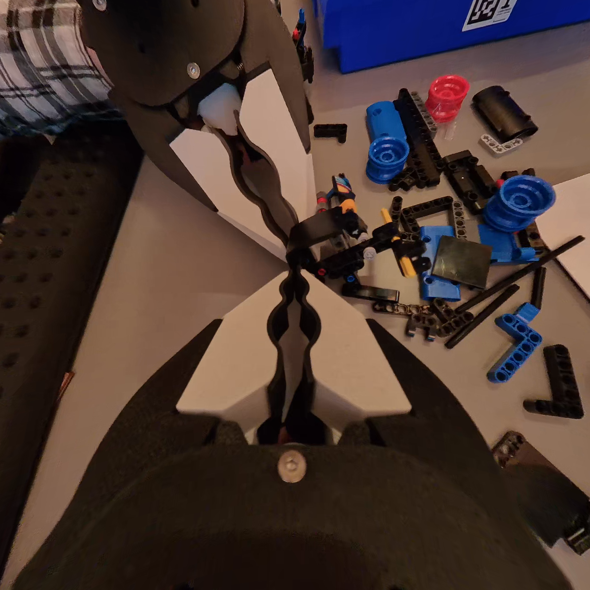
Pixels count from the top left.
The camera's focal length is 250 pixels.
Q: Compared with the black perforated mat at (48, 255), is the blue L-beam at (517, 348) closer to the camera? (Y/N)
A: Y
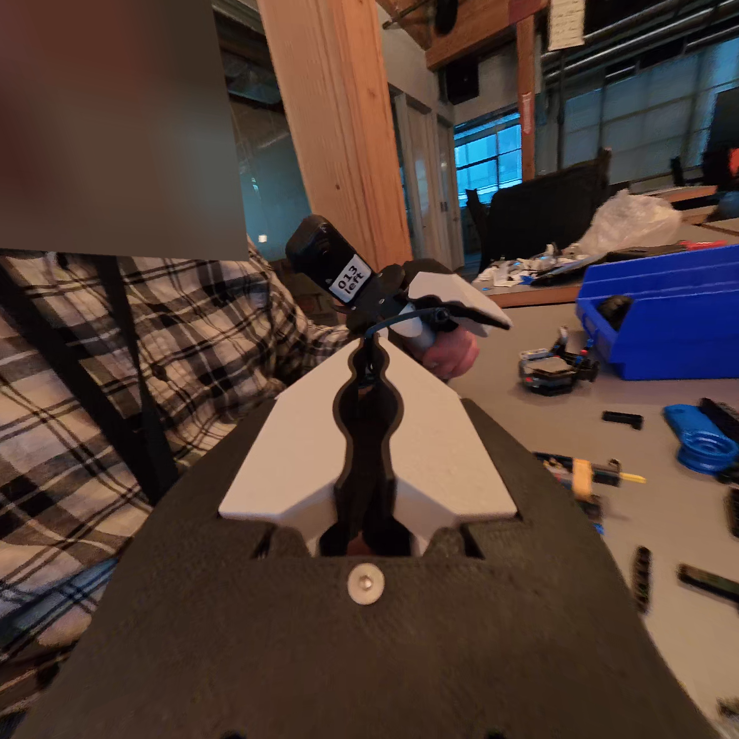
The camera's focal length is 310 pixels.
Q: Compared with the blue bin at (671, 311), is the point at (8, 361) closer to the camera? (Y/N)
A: Y
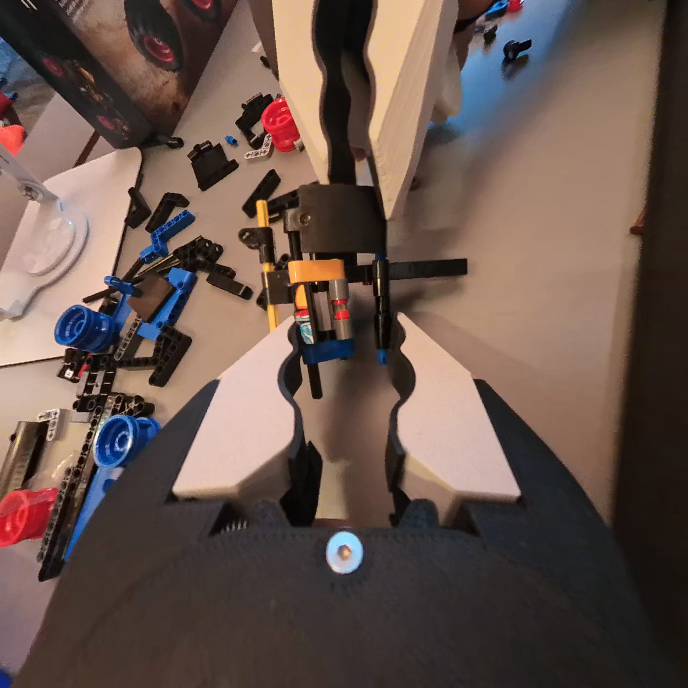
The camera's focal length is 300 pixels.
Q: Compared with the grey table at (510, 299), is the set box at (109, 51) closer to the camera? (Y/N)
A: N
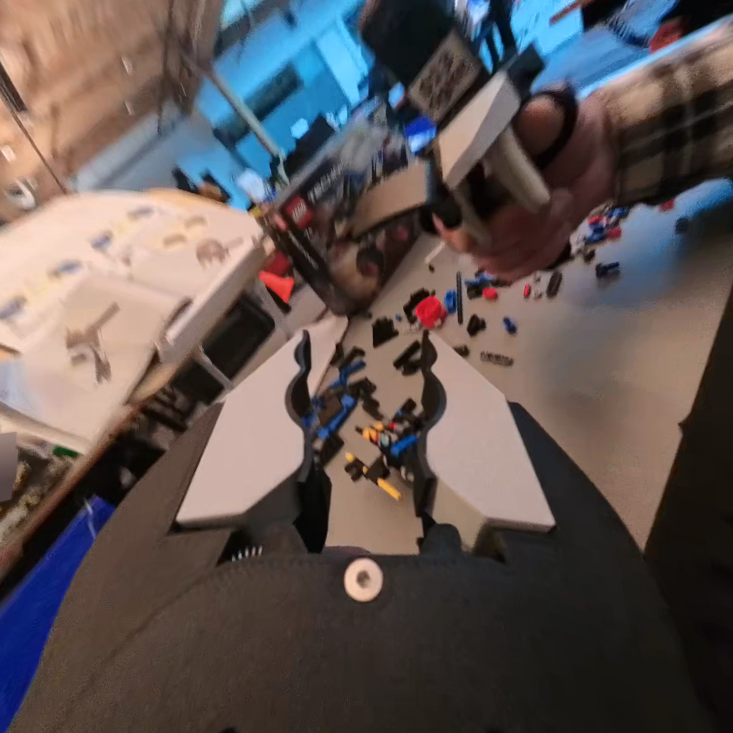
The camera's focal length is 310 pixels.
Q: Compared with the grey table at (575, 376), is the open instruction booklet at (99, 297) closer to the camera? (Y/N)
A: N
